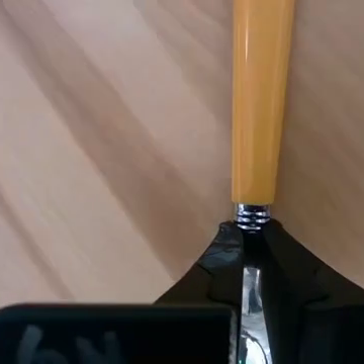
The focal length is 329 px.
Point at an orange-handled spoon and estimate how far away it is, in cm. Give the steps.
Pixel: (263, 101)
Edge pixels: (231, 115), (283, 116)
Span in pixels = sqrt((283 - 231)^2 + (116 - 115)^2) = 52 px
Real span ≈ 1.6 cm
Distance from the camera = focal length * real span / span in pixels = 329 * 1.6 / 52 = 10.1 cm
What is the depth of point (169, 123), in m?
0.116
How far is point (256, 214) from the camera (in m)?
0.107
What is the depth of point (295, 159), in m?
0.108
